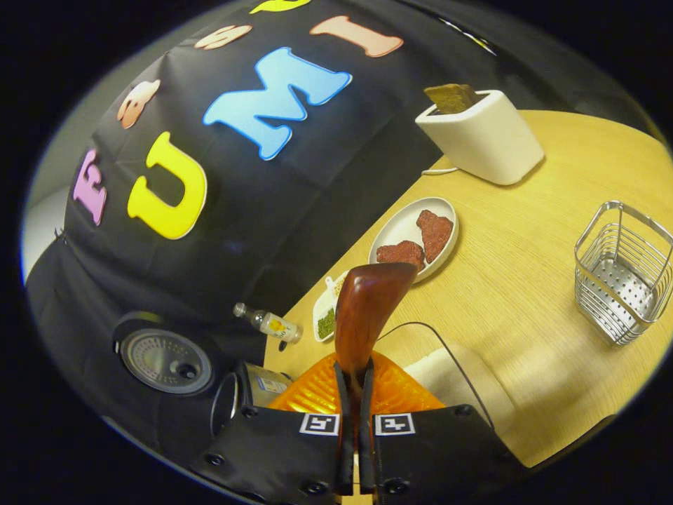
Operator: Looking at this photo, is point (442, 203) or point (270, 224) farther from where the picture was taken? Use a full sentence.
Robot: Ranking point (442, 203) and point (270, 224) by depth, the farther comes out as point (270, 224).
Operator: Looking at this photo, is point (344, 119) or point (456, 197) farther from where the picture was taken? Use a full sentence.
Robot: Ranking point (344, 119) and point (456, 197) by depth, the farther comes out as point (344, 119).
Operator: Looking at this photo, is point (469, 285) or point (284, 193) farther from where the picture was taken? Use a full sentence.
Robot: Ranking point (469, 285) and point (284, 193) by depth, the farther comes out as point (284, 193).
